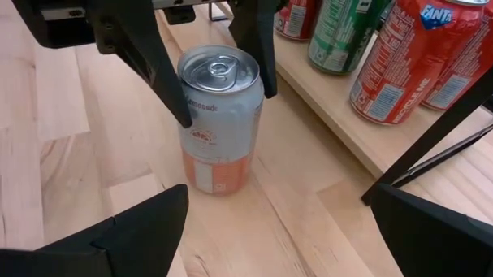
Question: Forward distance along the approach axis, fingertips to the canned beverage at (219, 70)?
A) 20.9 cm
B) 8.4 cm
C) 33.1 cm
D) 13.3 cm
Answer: B

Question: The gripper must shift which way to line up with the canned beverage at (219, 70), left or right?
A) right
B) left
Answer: B

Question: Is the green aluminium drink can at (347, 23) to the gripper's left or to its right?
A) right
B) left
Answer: A

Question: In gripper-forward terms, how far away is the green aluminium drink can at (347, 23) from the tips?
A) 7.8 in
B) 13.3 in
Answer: A

